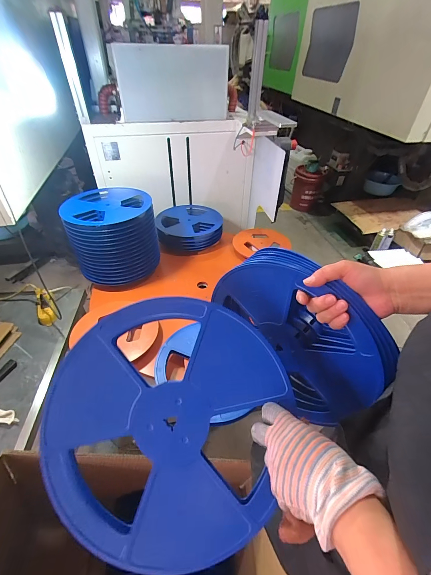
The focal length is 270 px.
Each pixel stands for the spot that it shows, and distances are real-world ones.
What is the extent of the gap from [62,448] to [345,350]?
1.347 feet

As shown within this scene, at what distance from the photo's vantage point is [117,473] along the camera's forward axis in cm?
71.9

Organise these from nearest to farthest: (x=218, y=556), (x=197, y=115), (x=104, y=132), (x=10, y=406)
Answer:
(x=218, y=556)
(x=10, y=406)
(x=104, y=132)
(x=197, y=115)

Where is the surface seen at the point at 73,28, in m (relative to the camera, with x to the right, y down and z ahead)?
(-0.504, -0.921, 0.978)

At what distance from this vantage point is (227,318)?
380 millimetres

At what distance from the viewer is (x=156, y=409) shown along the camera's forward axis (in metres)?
0.357

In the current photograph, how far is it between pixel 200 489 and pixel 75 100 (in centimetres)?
125.7

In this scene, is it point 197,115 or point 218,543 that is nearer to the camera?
point 218,543

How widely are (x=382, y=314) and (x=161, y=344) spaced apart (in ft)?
2.020

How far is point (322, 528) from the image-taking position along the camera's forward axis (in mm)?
255

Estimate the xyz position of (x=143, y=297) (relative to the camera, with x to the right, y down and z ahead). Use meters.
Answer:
(-0.273, 0.039, 1.040)

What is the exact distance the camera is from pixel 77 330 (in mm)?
887

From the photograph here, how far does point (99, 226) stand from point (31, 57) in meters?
0.624

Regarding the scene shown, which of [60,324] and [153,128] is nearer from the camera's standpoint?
[60,324]

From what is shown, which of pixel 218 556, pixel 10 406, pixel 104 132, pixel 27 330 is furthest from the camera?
pixel 104 132

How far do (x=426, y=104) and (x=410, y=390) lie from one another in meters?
2.102

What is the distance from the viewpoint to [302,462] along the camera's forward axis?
28.5cm

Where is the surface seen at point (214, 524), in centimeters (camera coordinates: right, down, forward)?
(-0.1, 28.7, 33.2)

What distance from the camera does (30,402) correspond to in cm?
79.0

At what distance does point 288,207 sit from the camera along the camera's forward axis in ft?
8.982

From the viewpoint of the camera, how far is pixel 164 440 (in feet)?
1.147

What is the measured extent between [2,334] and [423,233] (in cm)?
245.2
